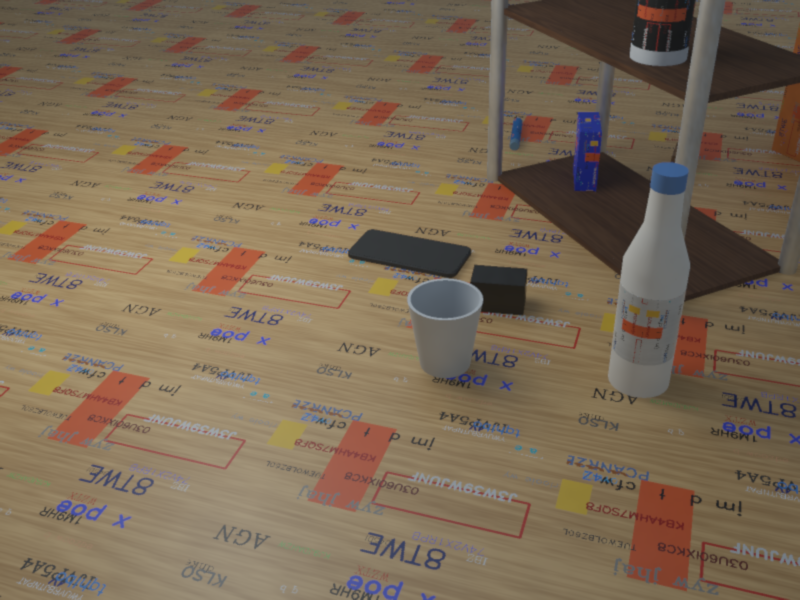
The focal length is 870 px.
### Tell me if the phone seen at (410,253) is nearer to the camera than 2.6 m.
yes

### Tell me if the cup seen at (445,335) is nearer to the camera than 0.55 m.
no

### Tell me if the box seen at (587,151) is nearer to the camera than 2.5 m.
yes

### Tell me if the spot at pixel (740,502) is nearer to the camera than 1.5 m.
yes

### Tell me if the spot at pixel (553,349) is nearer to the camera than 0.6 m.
no

